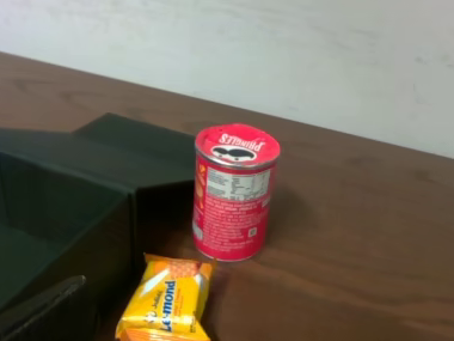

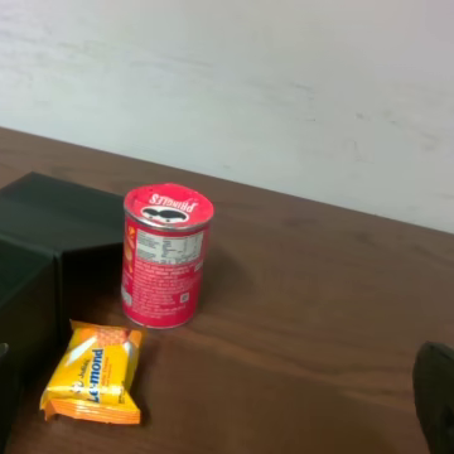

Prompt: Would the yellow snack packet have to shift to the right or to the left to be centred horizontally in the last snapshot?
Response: right

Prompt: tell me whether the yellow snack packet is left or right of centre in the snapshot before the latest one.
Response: left

